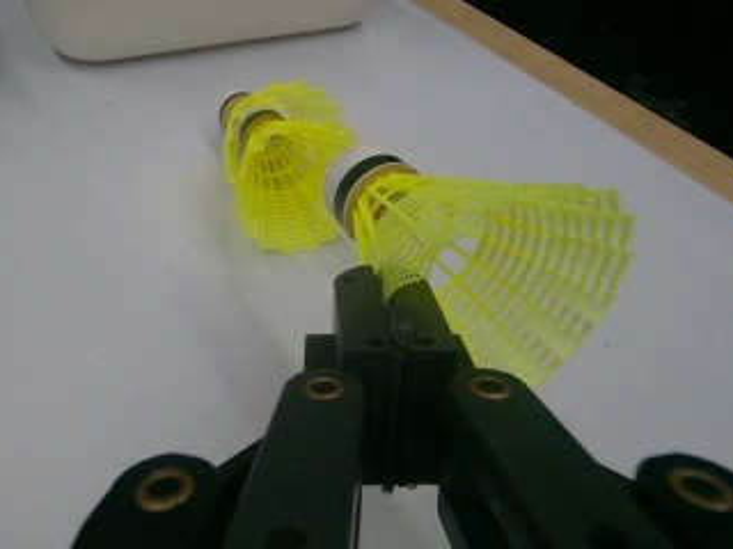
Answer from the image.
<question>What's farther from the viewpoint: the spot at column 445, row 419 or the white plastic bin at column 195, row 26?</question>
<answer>The white plastic bin at column 195, row 26</answer>
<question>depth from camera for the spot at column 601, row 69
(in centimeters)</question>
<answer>136.9 cm</answer>
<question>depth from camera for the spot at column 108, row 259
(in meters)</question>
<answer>0.215 m</answer>
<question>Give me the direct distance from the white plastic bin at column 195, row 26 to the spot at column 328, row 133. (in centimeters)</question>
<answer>17.6 cm</answer>
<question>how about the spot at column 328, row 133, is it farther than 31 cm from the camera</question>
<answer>No</answer>
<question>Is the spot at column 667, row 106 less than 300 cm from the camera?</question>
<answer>Yes</answer>
